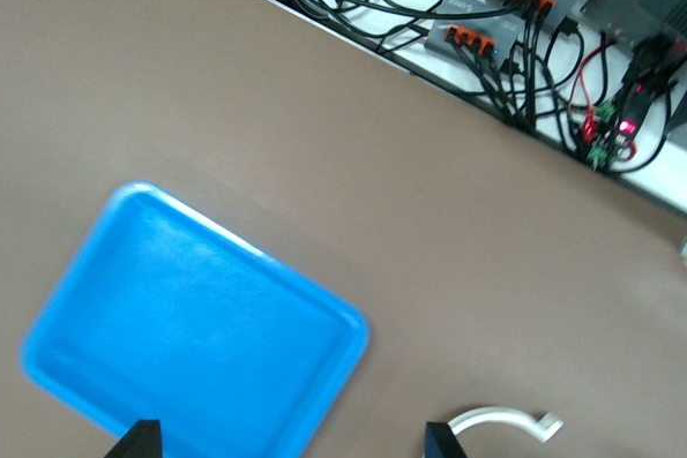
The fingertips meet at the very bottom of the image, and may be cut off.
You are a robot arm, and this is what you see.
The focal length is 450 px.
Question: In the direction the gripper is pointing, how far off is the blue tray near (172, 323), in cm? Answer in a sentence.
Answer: Ignoring sideways offset, the blue tray near (172, 323) is ahead of the fingertips along the gripper's pointing direction by 36.4 centimeters.

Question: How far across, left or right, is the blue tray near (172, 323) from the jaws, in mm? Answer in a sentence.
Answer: The horizontal offset in the image from the tool tip to the blue tray near (172, 323) is 166 millimeters to the left.

